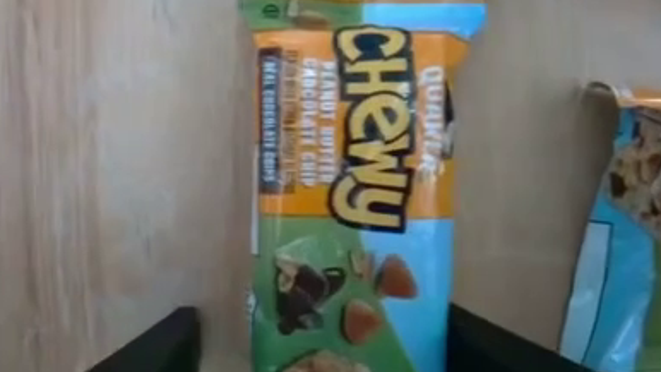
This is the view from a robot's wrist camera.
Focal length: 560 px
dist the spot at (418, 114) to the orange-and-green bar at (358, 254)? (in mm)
20
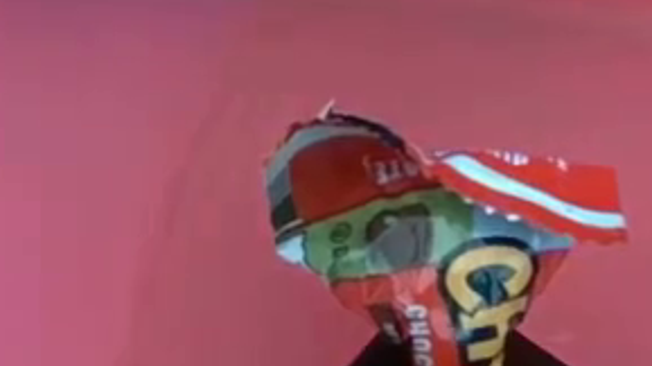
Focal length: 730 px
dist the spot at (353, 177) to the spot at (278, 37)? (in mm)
70
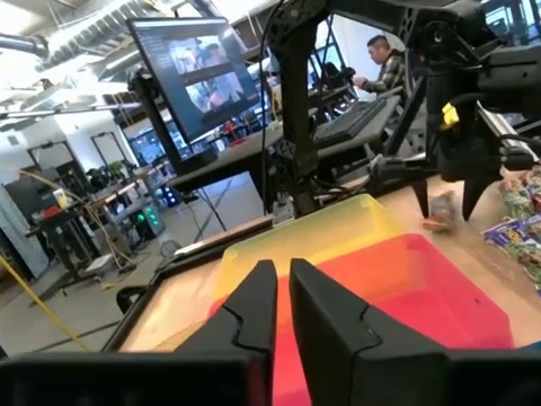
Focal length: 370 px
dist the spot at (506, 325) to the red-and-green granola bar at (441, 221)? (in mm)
298
